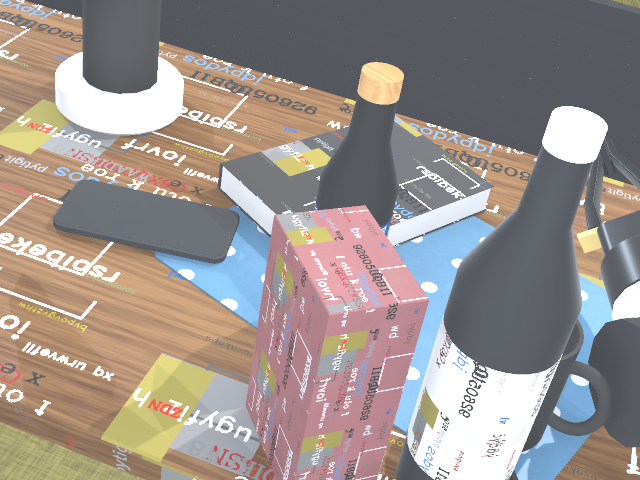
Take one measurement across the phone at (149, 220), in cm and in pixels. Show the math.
Actual size ~ 15.6 cm
Opposite edges: (63, 202), (232, 239)
Size in the image = sqrt((232 - 63)**2 + (239 - 202)**2) = 173 px
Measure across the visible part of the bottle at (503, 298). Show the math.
Actual size ~ 7.3 cm
Opposite edges: (454, 283), (575, 320)
Size in the image = sqrt((575 - 454)**2 + (320 - 283)**2) = 127 px
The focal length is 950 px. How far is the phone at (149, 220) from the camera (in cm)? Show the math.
Depth = focal length * actual size / size in the image = 950 * 15.6 / 173 = 85.7 cm
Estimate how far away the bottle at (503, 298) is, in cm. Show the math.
Depth = focal length * actual size / size in the image = 950 * 7.3 / 127 = 54.6 cm
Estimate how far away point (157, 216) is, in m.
0.865
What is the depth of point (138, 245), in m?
0.835
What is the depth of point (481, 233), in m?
0.935
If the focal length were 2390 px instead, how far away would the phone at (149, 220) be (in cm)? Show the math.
Depth = focal length * actual size / size in the image = 2390 * 15.6 / 173 = 215.5 cm
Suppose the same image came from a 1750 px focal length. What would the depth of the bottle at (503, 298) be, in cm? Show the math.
Depth = focal length * actual size / size in the image = 1750 * 7.3 / 127 = 100.6 cm
